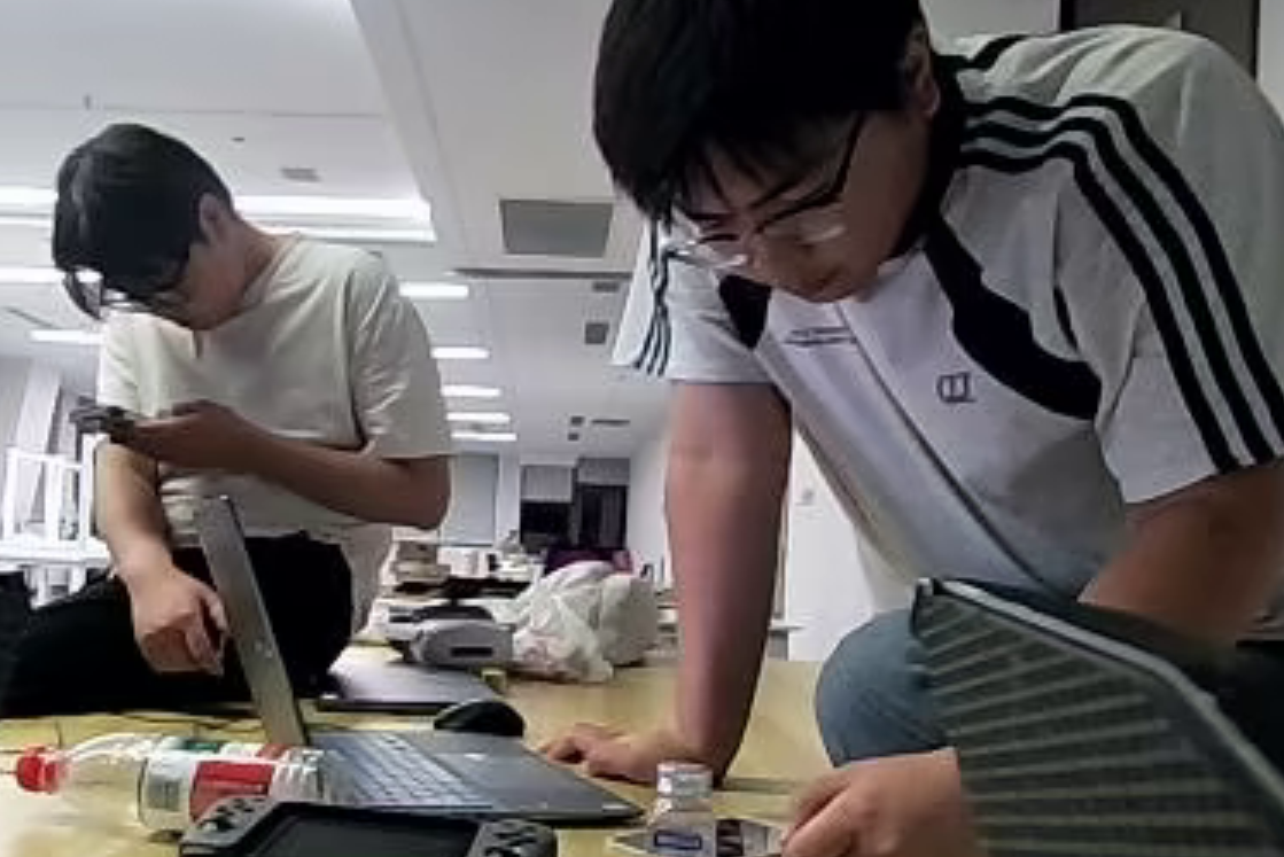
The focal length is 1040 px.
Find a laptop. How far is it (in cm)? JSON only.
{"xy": [511, 786], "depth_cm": 83.6}
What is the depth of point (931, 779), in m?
0.61
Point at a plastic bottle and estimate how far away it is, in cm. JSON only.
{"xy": [135, 779], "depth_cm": 67.8}
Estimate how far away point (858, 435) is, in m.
0.91
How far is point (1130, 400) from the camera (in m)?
0.71
